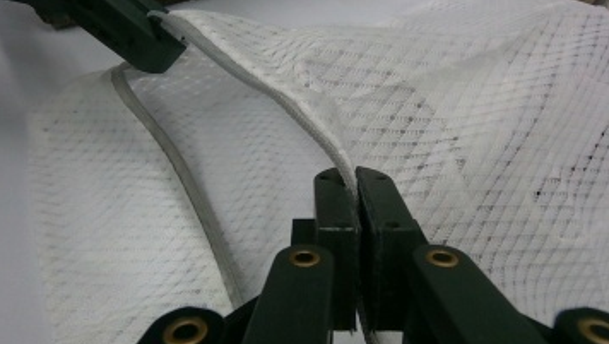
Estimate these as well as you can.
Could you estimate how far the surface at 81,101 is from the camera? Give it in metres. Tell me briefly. In this image, the depth of the surface at 81,101 is roughly 0.221 metres.
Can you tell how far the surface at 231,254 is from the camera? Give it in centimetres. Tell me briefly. The camera sees the surface at 231,254 at a depth of 17.6 centimetres.
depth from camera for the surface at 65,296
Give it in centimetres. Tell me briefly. Measured from the camera, the surface at 65,296 is 15.8 centimetres away.
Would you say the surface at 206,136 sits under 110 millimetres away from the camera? No.
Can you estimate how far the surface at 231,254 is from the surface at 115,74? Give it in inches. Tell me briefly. Taking depth into account, the surface at 115,74 and the surface at 231,254 are 5.4 inches apart.
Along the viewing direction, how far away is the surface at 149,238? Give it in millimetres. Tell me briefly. The distance between the lens and the surface at 149,238 is 176 millimetres.
